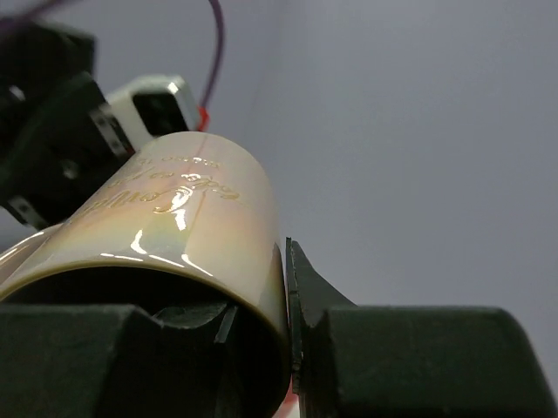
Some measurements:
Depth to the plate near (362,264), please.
I'd need a view that shows the plate, and this one doesn't.
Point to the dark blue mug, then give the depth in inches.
This photo doesn't show any dark blue mug.
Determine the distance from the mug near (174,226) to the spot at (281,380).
About 2.2 in, straight-line.
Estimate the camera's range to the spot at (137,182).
About 4.6 in.
